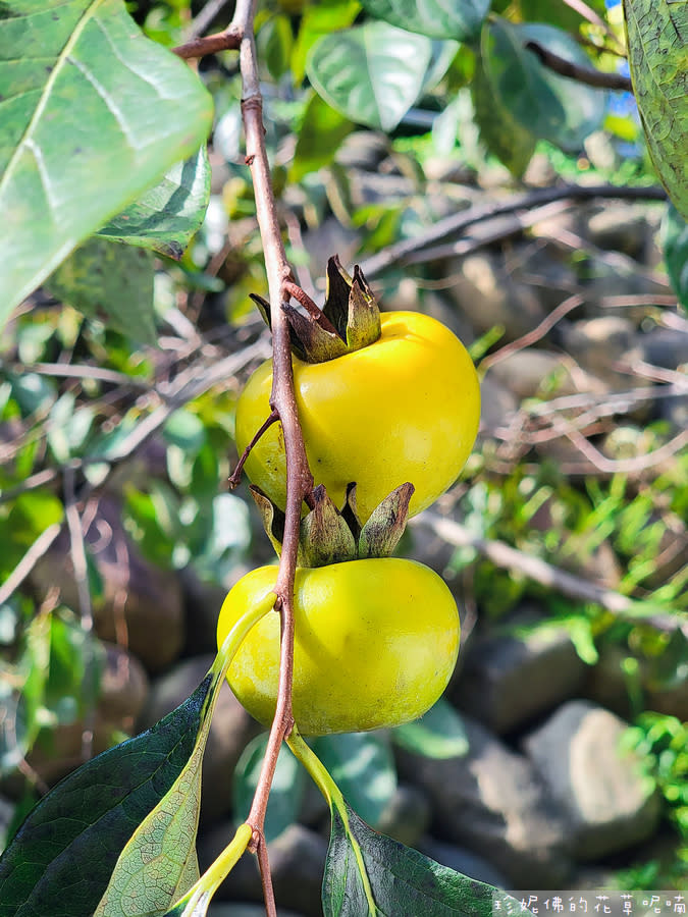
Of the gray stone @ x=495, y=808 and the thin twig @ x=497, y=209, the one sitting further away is the gray stone.
